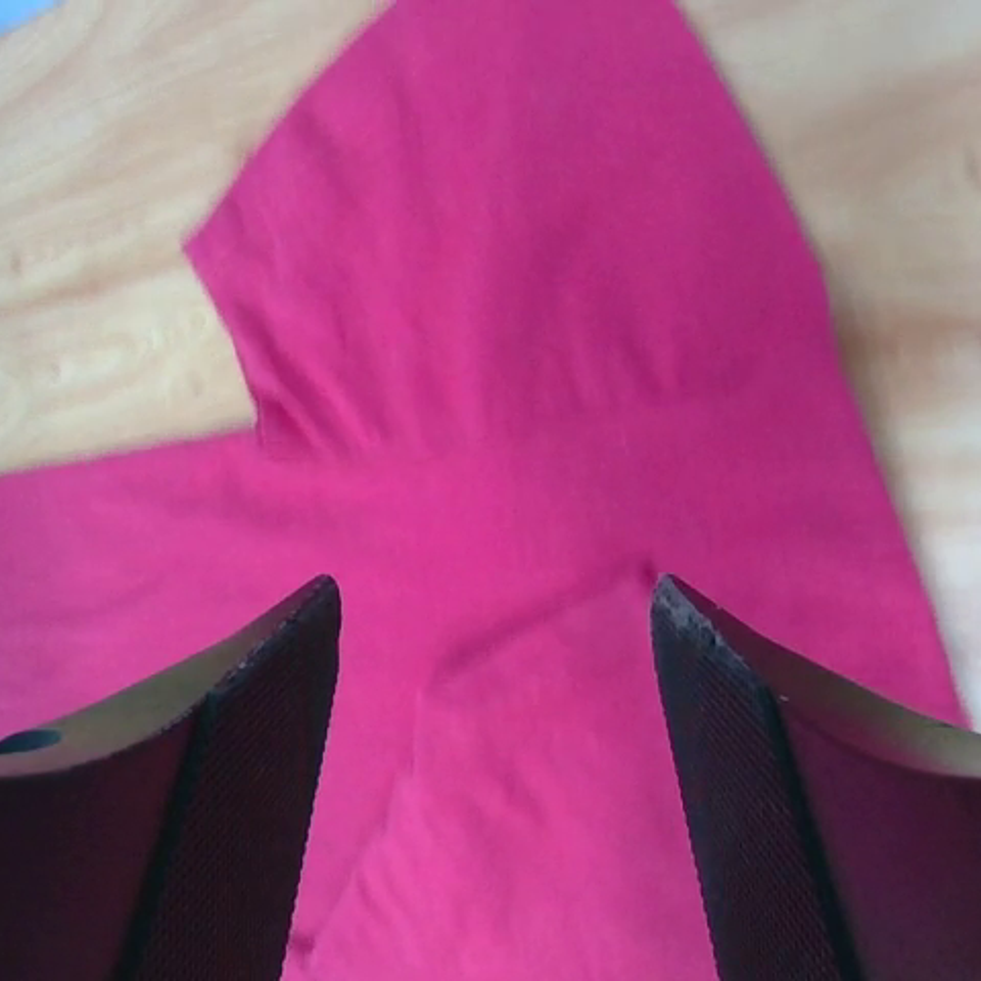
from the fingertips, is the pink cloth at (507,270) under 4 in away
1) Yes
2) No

2

